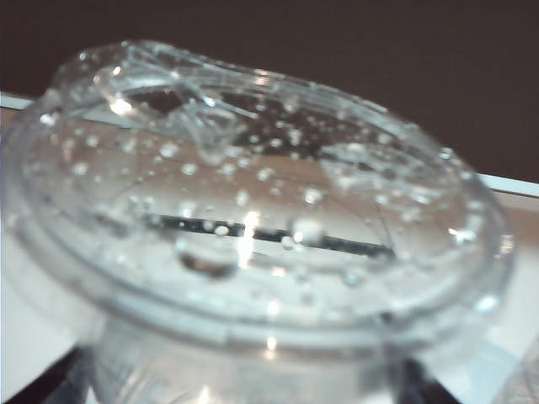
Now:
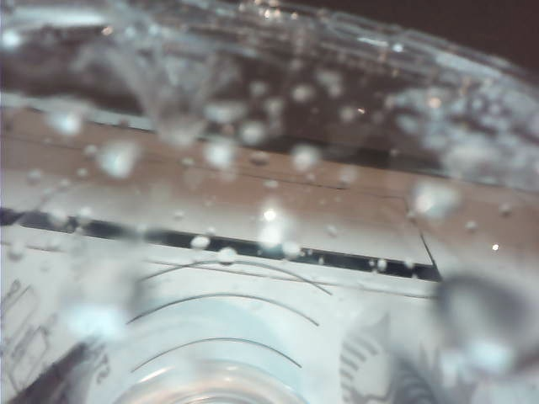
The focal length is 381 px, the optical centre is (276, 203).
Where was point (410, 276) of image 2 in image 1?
[372, 257]
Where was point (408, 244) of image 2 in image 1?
[371, 232]
